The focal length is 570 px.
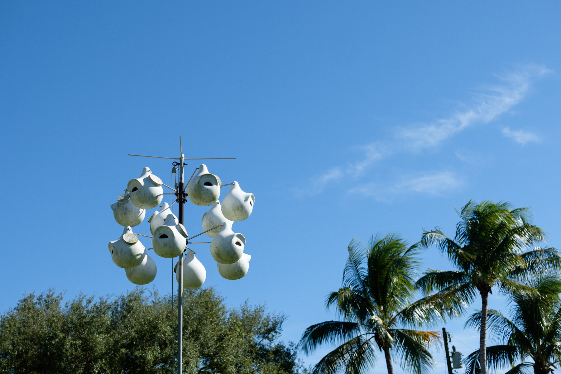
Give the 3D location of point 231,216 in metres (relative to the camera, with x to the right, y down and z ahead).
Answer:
(-0.64, 0.39, 7.53)

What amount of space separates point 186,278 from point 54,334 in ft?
54.0

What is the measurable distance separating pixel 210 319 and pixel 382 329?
23.5 feet

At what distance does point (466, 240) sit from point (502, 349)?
15.5 feet

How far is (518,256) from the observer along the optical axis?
18438mm

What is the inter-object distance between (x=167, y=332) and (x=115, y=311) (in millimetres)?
3137

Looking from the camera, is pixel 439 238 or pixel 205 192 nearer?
pixel 205 192

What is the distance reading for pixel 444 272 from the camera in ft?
63.4

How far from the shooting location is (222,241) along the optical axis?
6.91 meters

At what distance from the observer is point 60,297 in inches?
1019

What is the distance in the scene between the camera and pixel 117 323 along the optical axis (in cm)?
2236

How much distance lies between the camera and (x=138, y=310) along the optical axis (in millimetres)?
22594

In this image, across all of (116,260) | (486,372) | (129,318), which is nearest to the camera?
(116,260)

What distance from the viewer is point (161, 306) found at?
23.2 metres

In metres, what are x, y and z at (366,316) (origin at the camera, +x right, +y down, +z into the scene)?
(2.91, 4.35, 19.31)

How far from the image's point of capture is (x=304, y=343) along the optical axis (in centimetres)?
1973

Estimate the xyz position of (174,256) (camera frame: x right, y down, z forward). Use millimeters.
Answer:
(-1234, 812, 6680)

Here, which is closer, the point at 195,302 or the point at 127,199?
the point at 127,199

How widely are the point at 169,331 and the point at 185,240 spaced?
15.1 meters

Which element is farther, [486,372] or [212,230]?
[486,372]

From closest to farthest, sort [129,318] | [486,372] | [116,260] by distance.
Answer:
1. [116,260]
2. [486,372]
3. [129,318]

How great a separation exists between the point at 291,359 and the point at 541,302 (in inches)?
406

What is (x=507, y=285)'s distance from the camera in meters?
18.7
